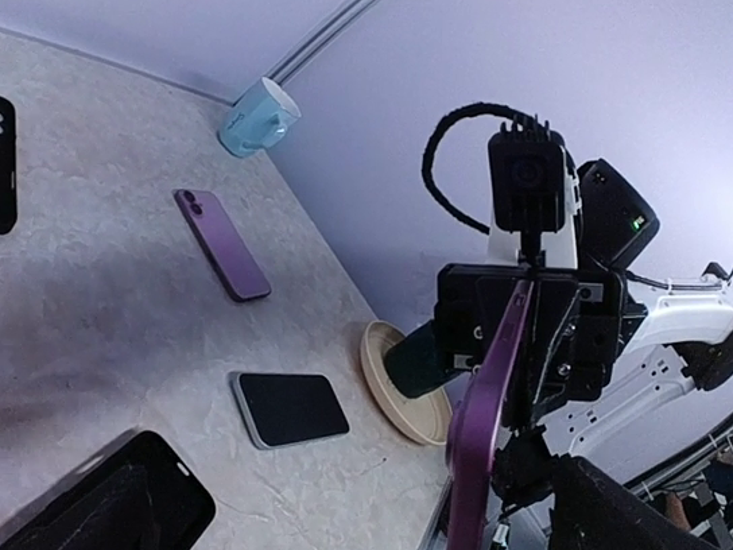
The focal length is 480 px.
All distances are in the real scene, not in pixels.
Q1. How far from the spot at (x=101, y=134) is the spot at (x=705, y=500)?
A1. 107.4 centimetres

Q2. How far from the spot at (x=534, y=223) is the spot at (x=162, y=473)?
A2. 27.0 centimetres

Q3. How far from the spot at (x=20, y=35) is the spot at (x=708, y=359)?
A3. 88.9 centimetres

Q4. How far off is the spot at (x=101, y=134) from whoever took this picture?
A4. 43.7 centimetres

